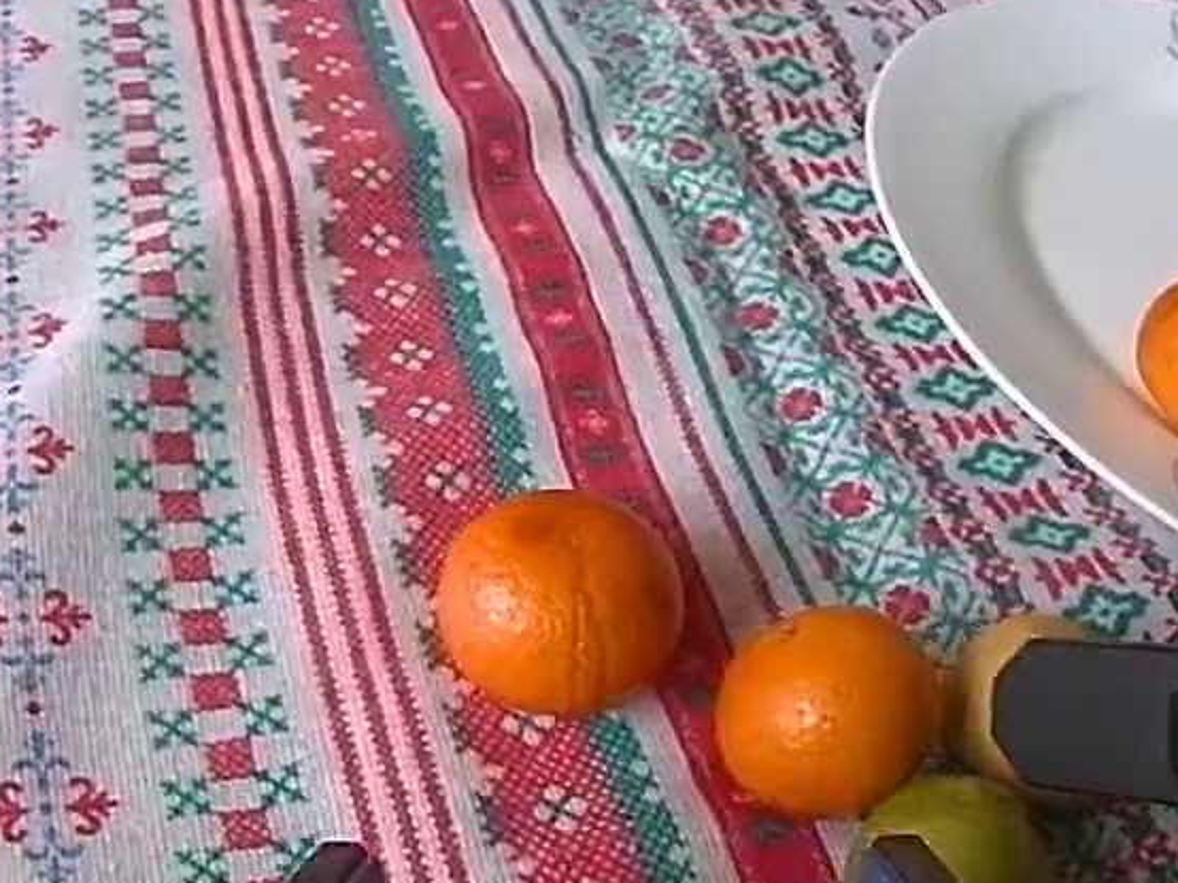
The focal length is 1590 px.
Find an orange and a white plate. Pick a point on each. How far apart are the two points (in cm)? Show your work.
Orange: at (558, 596), depth ≈ 20.8 cm
White plate: at (1053, 143), depth ≈ 33.8 cm
Offset in the image plane ≈ 13.8 cm
Depth offset = 33.8 - 20.8 = 13.0 cm
Total distance = sqrt(offset in the image plane^2 + depth offset^2) = sqrt(13.8^2 + 13.0^2) = 19.0 cm
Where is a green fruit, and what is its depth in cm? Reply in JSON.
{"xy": [996, 826], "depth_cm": 19.5}
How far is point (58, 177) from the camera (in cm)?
28.1
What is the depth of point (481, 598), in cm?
20.9
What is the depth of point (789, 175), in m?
0.320
